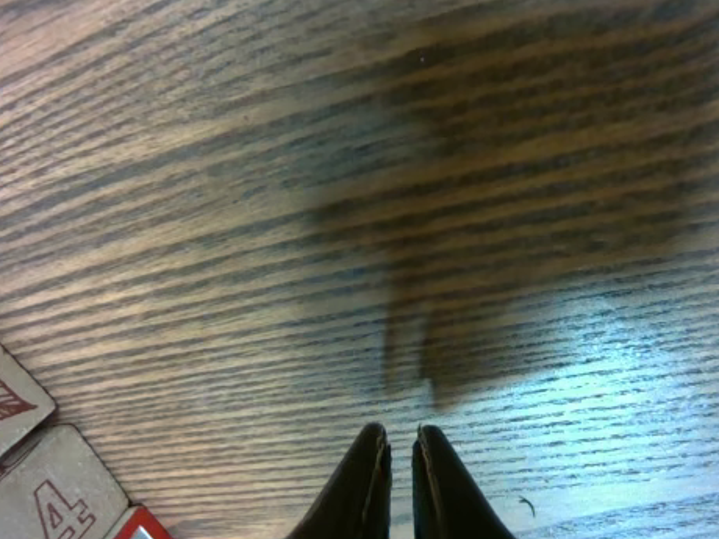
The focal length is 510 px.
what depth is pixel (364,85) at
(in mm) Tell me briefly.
80 millimetres from the camera.

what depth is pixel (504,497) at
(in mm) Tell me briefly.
109 millimetres from the camera.

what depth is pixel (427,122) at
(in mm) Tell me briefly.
80 millimetres from the camera.

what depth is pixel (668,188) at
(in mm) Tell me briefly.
74 millimetres from the camera.

